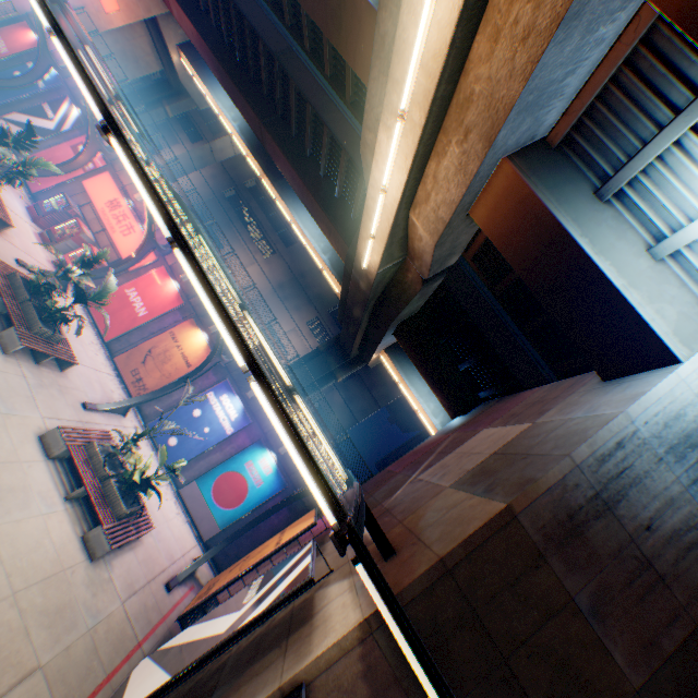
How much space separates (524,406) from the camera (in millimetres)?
11922

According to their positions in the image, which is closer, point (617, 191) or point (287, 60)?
point (617, 191)

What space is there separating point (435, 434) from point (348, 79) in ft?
53.6

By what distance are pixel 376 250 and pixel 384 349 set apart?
1151 centimetres

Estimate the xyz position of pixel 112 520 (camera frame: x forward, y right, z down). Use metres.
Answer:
(10.21, -6.91, 5.03)

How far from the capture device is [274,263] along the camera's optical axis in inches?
1692

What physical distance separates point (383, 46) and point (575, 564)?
1182 cm

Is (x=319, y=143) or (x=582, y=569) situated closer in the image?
(x=582, y=569)

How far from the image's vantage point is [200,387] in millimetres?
17906

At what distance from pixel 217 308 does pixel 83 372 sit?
1374 cm

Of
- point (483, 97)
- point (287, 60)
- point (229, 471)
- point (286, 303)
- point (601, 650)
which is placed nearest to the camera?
point (601, 650)

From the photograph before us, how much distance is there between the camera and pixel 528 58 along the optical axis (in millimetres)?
5918

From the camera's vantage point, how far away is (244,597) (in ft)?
23.6

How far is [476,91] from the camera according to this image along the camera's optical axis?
7.07 m

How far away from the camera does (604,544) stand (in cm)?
602

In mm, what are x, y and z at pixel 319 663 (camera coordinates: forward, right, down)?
(5238, -450, 4723)

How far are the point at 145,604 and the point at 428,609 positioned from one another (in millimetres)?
9572

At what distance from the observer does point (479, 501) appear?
690 centimetres

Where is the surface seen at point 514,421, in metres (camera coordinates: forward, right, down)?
(10.85, 5.14, 2.26)

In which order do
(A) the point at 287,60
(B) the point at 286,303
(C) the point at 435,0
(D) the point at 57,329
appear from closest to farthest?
(C) the point at 435,0, (D) the point at 57,329, (A) the point at 287,60, (B) the point at 286,303

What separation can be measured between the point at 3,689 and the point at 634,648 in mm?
10702

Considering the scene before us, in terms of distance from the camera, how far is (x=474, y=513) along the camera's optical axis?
257 inches
